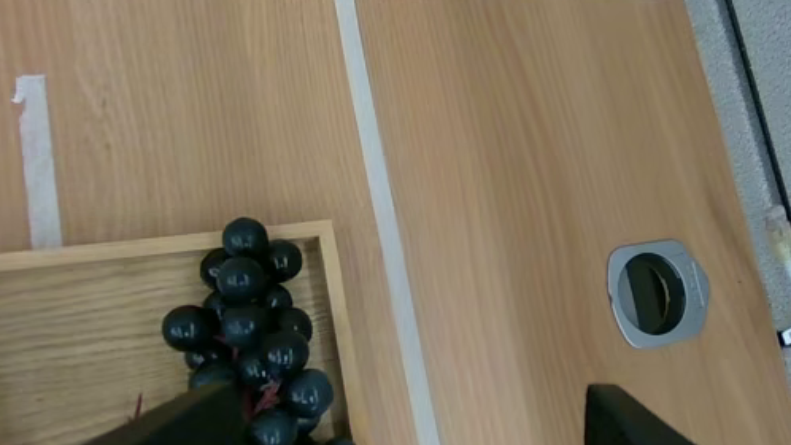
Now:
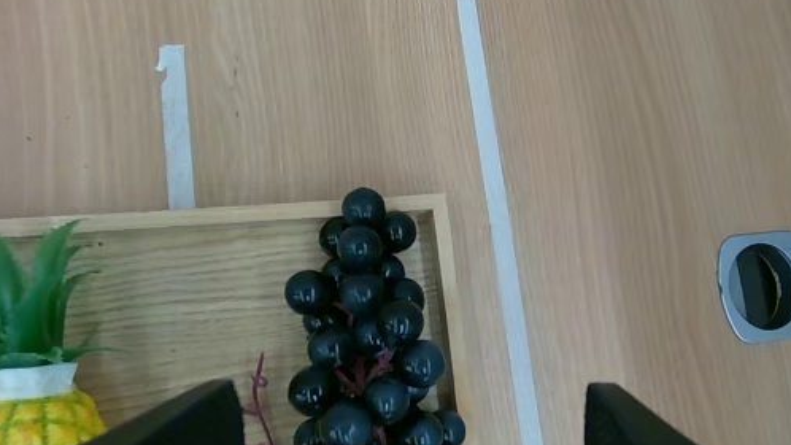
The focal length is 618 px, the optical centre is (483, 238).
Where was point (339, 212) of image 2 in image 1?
[219, 243]
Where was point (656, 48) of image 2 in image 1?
[539, 70]
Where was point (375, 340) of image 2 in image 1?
[260, 373]
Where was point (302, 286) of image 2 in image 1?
[180, 322]
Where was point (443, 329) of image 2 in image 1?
[335, 356]
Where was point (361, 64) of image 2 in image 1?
[241, 92]
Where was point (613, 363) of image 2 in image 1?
[511, 377]
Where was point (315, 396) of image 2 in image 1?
hidden
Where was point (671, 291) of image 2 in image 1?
[563, 303]
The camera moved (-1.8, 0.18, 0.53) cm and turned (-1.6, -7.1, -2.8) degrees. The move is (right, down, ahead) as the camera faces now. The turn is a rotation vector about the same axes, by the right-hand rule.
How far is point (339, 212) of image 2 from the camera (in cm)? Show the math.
Same point in image 1: (219, 243)
Lens distortion: small
Without the rotation = (219, 243) rotated by (1.6, 7.1, 2.8) degrees = (306, 215)
Disparity in x = 306 − 339 = -33 px
Pixels from centre = 306 − 483 = -177 px
Depth = (focal length × move right − pixels from centre × move ahead) ÷ disparity = (618 × (-1.8) − (-177) × 0.53) ÷ (-33) = (-1112.4 − (-93.81)) ÷ (-33) = -1018.59 ÷ (-33) = 30.9 cm
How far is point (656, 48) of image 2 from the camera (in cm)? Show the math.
Same point in image 1: (539, 70)
Lens distortion: small
Without the rotation = (539, 70) rotated by (1.6, 7.1, 2.8) degrees = (627, 53)
Disparity in x = 627 − 656 = -29 px
Pixels from centre = 627 − 483 = 144 px
Depth = (focal length × move right − pixels from centre × move ahead) ÷ disparity = (618 × (-1.8) − 144 × 0.53) ÷ (-29) = (-1112.4 − 76.32) ÷ (-29) = -1188.72 ÷ (-29) = 41.0 cm
